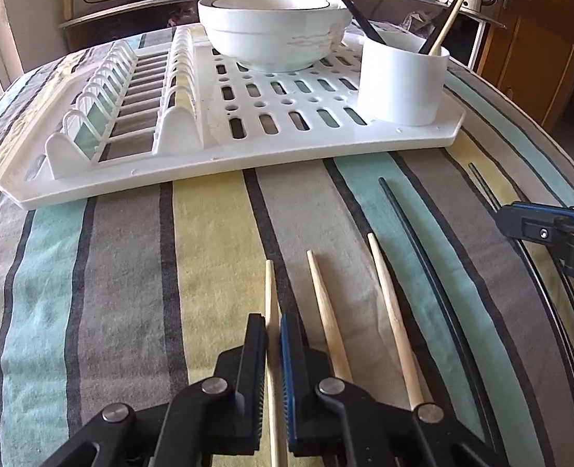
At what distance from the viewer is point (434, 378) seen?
119 millimetres

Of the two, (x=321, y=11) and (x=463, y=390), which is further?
(x=321, y=11)

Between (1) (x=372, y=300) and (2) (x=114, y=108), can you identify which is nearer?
(1) (x=372, y=300)

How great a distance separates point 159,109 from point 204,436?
243mm

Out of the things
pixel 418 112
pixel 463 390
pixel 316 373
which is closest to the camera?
pixel 316 373

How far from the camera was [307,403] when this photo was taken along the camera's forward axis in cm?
7.5

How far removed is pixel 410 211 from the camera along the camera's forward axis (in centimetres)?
18.2

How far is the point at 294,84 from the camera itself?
272 mm

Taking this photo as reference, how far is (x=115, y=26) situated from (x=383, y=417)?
1511 millimetres

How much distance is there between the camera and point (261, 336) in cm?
10.6

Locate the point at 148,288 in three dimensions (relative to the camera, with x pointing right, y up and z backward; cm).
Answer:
(-6.6, -2.6, -14.0)

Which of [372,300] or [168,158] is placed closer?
[372,300]

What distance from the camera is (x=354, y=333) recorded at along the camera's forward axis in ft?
0.435

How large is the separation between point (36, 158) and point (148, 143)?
0.102 m

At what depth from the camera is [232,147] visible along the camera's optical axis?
197 millimetres

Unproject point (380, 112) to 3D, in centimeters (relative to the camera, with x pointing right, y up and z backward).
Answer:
(7.2, 9.3, -22.6)

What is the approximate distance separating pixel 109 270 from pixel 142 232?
0.029 metres

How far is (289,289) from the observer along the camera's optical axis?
146 millimetres

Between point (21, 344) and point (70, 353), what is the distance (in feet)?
0.115

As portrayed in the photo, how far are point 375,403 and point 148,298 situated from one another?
11.0cm

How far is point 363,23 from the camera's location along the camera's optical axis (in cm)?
19.5

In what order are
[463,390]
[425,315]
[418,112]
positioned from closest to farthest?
[463,390], [425,315], [418,112]

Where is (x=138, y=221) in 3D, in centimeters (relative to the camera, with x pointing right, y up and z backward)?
(-8.3, 0.7, -16.7)
